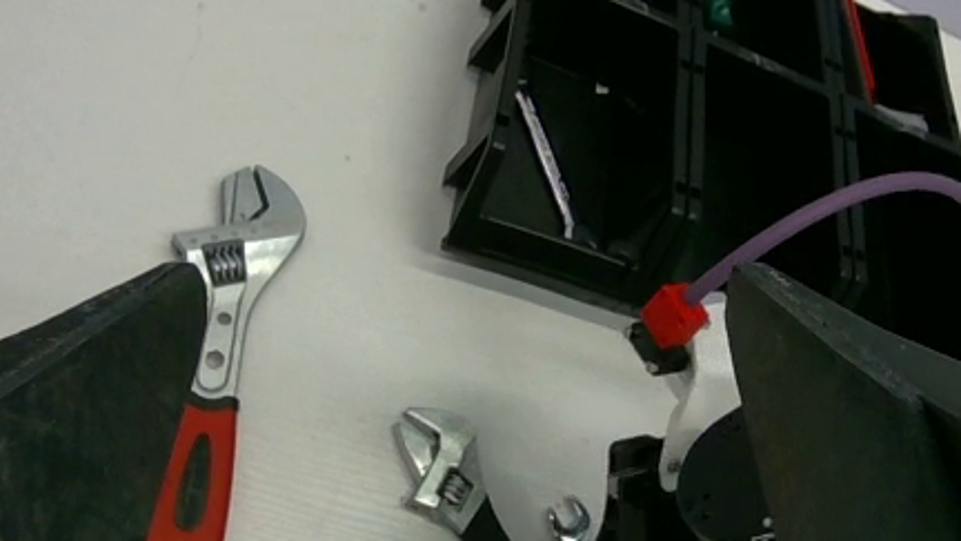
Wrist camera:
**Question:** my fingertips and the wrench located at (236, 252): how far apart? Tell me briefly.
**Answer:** I estimate 12.1 inches.

